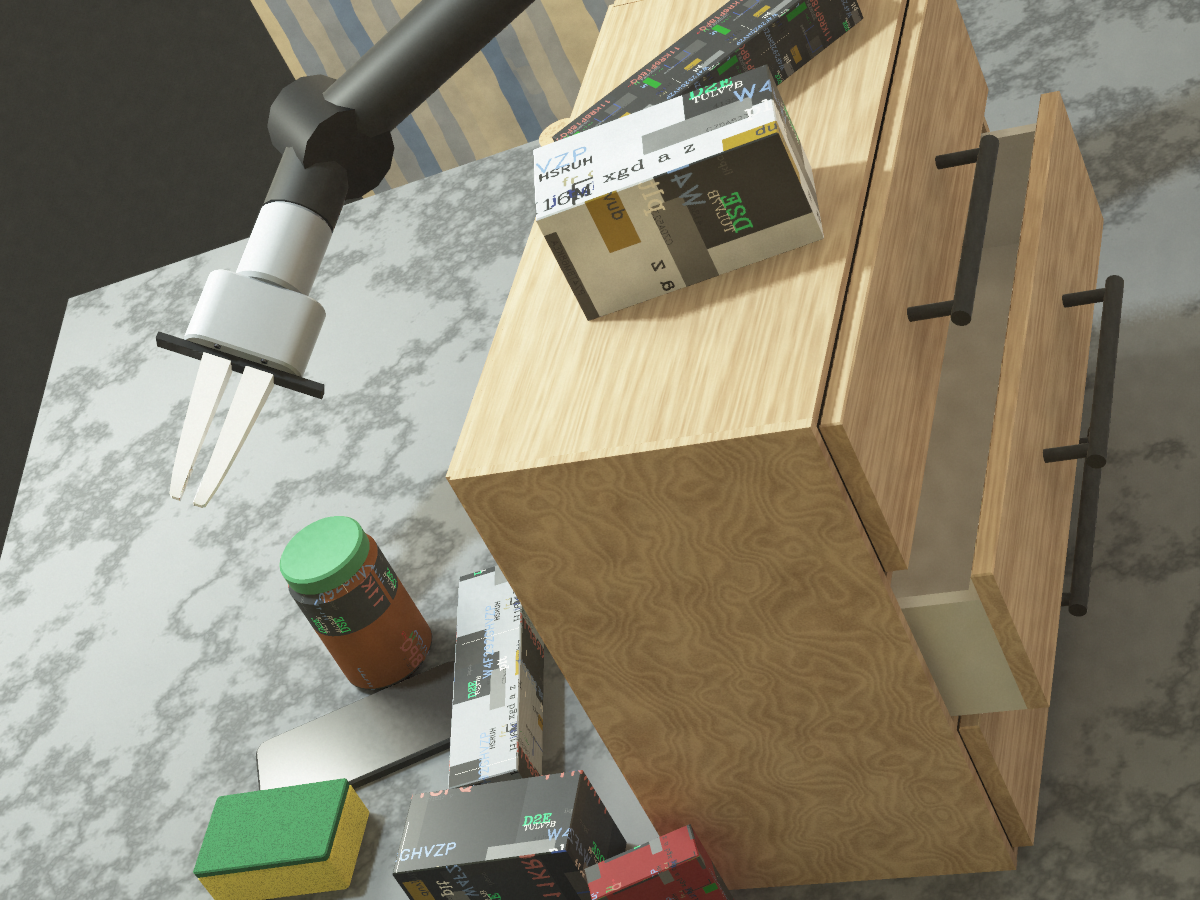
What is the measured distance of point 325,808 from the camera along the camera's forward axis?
1.68 m

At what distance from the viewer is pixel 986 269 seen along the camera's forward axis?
166.7cm

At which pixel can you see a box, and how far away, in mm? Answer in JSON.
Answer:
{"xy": [506, 840], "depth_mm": 1540}

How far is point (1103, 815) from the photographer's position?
1.48 m

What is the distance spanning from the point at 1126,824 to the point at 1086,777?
0.04 meters

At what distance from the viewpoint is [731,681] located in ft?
4.61

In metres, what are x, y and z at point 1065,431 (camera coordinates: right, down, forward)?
(0.269, -0.011, 1.493)

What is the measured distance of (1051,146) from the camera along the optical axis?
1557mm

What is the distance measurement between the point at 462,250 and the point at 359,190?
0.31 m

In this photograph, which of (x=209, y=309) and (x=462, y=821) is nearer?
(x=462, y=821)

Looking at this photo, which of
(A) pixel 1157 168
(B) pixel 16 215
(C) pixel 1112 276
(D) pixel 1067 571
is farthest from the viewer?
(B) pixel 16 215

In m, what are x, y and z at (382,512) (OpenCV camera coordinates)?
(-0.164, 0.047, 1.944)

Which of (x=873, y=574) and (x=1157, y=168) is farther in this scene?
(x=1157, y=168)

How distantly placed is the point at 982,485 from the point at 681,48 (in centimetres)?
31.1

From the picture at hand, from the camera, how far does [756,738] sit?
143.6 centimetres

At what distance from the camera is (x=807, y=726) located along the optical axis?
4.655 ft

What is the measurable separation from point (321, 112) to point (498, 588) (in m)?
0.36

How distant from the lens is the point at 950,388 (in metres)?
1.60
